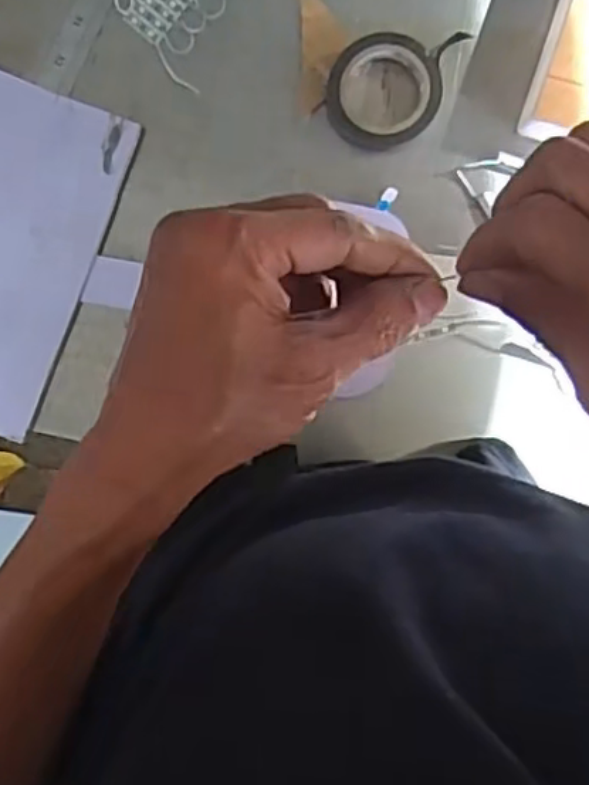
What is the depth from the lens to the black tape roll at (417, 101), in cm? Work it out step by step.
Edge pixels: (329, 123), (472, 36)
Physical span across the line of sight ≈ 9.3 cm
Apparent span = √((472 - 329)² + (123 - 36)²) = 167 px
Focal length ≈ 860 px
Depth = focal length · physical span / apparent span = 860 · 9.3 / 167 = 47.9 cm
